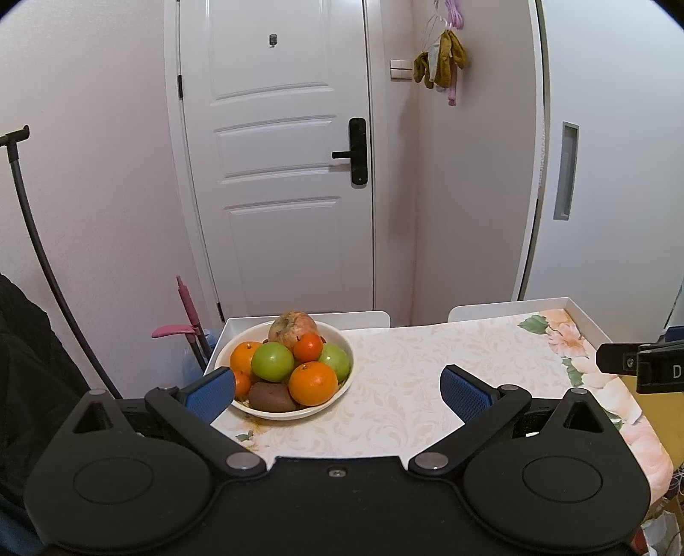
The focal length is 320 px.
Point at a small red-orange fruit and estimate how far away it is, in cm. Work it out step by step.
Location: (308, 348)
Edge pixels: (292, 350), (323, 345)
Size in pixels = √((323 - 292)² + (350 - 345)²) = 31 px
Physical size ≈ 3.8 cm
Depth = focal length × physical size / size in pixels = 320 × 3.8 / 31 = 39.2 cm
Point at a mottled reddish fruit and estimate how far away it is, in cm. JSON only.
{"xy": [293, 326], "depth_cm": 41.4}
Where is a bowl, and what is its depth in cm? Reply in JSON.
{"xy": [294, 412], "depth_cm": 34.9}
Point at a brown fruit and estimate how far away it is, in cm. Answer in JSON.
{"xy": [271, 396], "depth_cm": 36.2}
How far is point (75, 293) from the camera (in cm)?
59.5
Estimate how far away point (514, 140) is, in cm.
50.2
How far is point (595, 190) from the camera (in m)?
0.481
